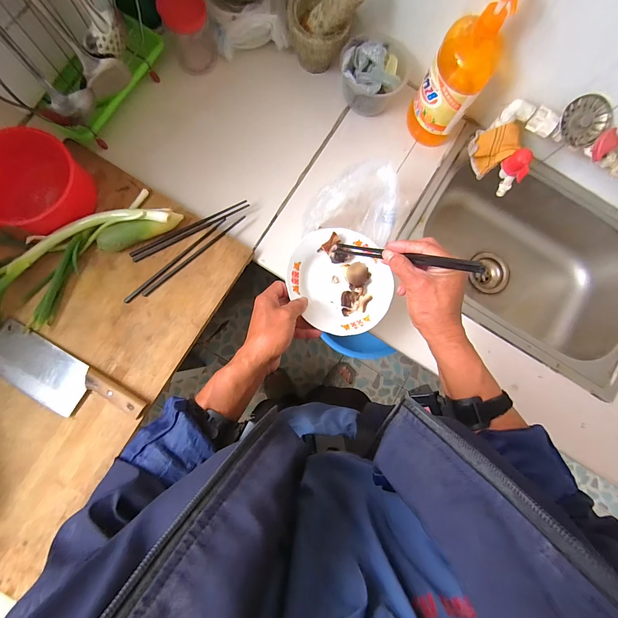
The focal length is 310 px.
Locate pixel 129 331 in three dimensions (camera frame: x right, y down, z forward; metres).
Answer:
(-0.326, 0.040, 0.563)

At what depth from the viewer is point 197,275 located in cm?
58.6

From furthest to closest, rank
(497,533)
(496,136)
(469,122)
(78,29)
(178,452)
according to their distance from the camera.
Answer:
(469,122)
(496,136)
(78,29)
(178,452)
(497,533)

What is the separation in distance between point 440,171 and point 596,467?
3.190 ft

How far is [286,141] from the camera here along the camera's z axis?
32.13 inches

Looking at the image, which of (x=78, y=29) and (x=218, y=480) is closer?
(x=218, y=480)

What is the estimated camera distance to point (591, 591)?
0.129m

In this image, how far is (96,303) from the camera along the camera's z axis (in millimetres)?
566

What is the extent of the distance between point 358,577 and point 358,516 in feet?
0.188

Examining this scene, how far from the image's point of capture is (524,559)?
14.2 centimetres

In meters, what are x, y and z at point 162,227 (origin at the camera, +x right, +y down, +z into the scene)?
(-0.271, -0.151, 0.573)

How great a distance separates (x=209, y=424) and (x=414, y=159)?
2.146 ft

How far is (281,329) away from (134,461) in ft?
0.692

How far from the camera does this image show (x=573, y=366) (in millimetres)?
633

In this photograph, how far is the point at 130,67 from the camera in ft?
1.924

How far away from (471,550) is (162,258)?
0.597m

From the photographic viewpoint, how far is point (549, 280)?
2.720ft

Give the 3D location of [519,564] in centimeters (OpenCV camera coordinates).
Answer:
(9.6, 11.6, 14.1)

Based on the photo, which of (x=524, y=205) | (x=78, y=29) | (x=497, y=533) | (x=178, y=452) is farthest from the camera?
(x=524, y=205)

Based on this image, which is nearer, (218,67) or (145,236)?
(145,236)

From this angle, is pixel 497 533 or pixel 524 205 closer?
pixel 497 533

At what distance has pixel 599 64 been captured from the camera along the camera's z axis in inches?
19.23

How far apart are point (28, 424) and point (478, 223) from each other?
1.054m
